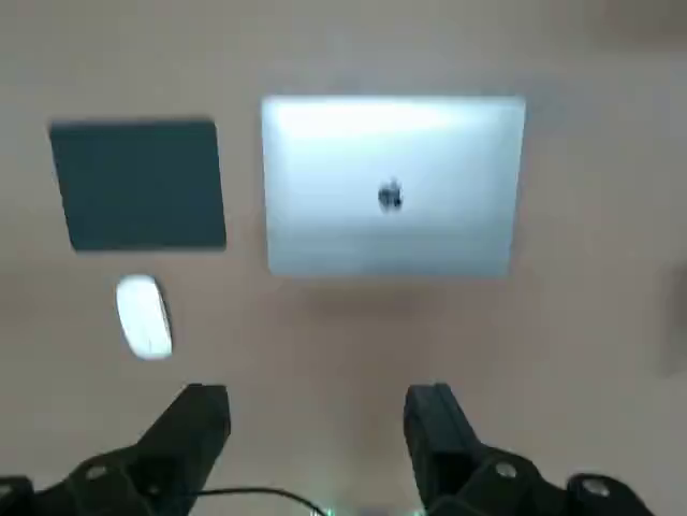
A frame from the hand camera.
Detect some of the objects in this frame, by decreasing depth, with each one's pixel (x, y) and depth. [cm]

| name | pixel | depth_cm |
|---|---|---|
| white computer mouse | [141, 305] | 53.9 |
| dark mouse pad | [134, 185] | 51.6 |
| silver laptop | [353, 185] | 50.3 |

